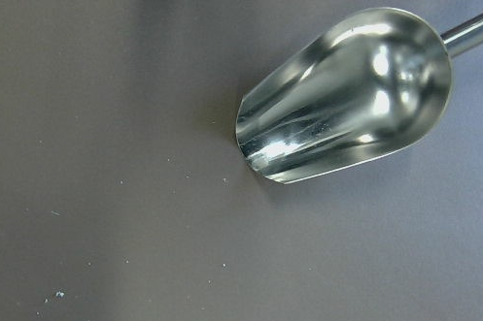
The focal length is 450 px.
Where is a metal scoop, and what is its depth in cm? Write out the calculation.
Location: (365, 90)
Edges: (343, 20), (421, 137)
Span in pixels = √((421 − 343)² + (137 − 20)²) = 141 px
Physical span ≈ 9.6 cm
Distance = focal length × physical span / span in pixels = 450 × 9.6 / 141 = 30.6 cm
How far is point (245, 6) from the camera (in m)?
0.329
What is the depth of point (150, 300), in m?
0.322
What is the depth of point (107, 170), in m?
0.319
